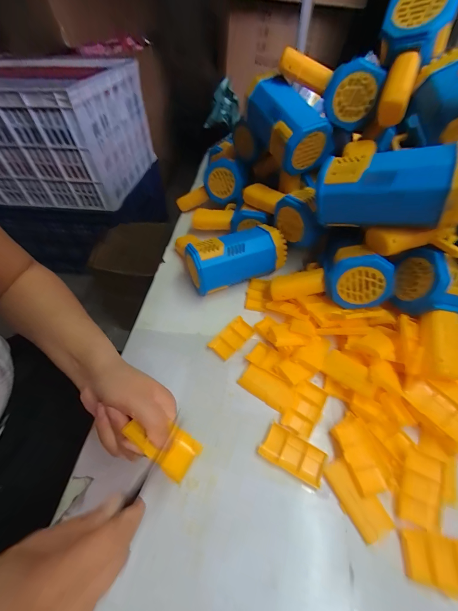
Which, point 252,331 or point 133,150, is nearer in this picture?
point 252,331

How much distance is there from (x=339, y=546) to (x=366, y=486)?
0.056 m

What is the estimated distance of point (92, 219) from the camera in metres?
1.240

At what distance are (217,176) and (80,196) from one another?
0.901 meters

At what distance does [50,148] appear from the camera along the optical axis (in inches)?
37.27

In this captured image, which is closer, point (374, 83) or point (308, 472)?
point (308, 472)

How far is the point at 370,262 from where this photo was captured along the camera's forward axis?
310mm

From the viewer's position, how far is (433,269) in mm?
297

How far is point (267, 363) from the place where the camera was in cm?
32.8

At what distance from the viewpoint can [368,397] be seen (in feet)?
0.939

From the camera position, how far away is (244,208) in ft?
1.500

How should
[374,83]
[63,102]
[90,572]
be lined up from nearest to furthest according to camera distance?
1. [90,572]
2. [374,83]
3. [63,102]

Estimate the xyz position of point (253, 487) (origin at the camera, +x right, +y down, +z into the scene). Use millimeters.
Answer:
(24, 182, 253)

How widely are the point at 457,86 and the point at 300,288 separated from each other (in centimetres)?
30.5

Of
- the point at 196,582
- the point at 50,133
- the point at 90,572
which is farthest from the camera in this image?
the point at 50,133

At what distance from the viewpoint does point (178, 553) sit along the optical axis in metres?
0.222

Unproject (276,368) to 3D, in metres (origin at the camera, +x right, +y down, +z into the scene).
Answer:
(0.061, 0.081, 0.322)

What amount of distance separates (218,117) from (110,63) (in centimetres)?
53.1

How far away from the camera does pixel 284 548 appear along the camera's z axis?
0.223m

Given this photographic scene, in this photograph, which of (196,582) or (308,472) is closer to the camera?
(196,582)

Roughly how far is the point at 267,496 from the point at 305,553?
0.163 feet

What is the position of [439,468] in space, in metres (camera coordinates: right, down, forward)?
(0.206, 0.160, 0.247)

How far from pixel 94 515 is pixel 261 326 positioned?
26.1cm
